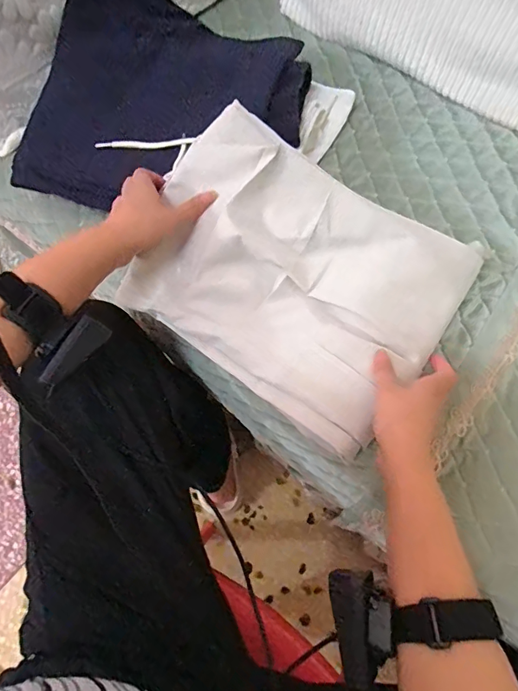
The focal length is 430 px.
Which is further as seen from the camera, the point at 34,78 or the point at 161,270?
the point at 34,78

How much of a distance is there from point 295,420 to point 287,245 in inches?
7.52

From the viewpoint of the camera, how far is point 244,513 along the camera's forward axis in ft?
2.774

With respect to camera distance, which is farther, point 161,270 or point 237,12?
point 237,12

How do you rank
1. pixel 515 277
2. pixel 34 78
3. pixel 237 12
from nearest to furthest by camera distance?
pixel 515 277 → pixel 34 78 → pixel 237 12

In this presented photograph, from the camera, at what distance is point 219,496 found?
0.806 metres

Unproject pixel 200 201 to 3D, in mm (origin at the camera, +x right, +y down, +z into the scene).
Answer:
(-65, -158, 473)

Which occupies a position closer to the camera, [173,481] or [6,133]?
[173,481]

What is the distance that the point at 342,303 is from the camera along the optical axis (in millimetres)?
473

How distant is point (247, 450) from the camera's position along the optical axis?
87.2cm

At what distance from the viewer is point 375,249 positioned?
470 millimetres

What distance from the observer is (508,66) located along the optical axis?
57.8 centimetres

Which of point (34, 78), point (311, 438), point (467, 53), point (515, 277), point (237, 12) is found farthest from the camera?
point (237, 12)

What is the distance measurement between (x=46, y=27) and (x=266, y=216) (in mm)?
474

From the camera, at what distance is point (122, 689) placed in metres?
0.286

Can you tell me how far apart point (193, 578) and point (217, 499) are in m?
0.334

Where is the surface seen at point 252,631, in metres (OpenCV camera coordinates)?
(-0.007, 0.309, 0.465)

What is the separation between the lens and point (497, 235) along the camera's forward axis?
53.6 cm

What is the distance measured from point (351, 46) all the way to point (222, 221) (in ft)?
1.468

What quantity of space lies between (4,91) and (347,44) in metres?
0.531

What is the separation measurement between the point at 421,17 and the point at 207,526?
89.7cm

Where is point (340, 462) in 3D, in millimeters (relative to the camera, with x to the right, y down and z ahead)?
(88, 126, 465)

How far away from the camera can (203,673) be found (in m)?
0.432
